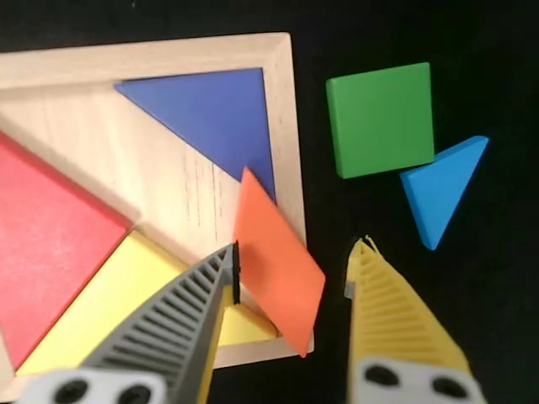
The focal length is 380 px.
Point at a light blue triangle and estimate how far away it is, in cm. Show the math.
Pixel: (442, 189)
Edge pixels: (410, 169), (463, 195)
Span in the image = sqrt((463 - 410)^2 + (195 - 169)^2) = 59 px
Real span: about 2.4 cm
Depth = focal length * real span / span in the image = 380 * 2.4 / 59 = 15.5 cm
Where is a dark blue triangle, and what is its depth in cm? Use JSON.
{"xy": [215, 110], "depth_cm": 13.4}
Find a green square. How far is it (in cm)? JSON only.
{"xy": [381, 118], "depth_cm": 13.7}
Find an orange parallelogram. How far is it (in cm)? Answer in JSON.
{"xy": [274, 262], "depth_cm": 14.8}
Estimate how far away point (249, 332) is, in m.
0.154
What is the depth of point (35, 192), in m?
0.132
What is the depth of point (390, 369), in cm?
7.4
